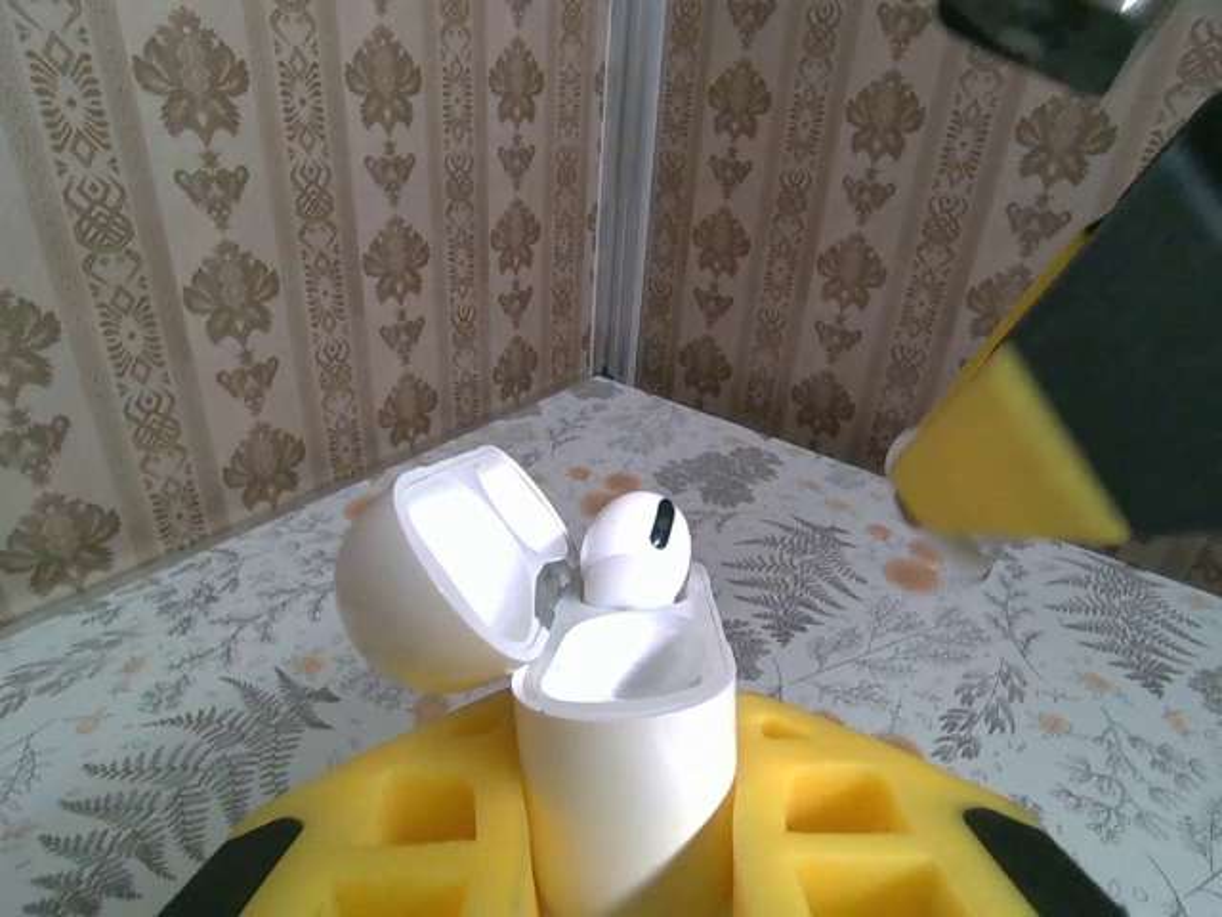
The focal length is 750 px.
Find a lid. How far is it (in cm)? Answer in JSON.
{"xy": [443, 568], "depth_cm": 6.3}
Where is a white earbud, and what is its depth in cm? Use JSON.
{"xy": [638, 543], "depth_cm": 8.3}
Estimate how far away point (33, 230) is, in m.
0.413
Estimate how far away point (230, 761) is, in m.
0.369
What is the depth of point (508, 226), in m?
0.708
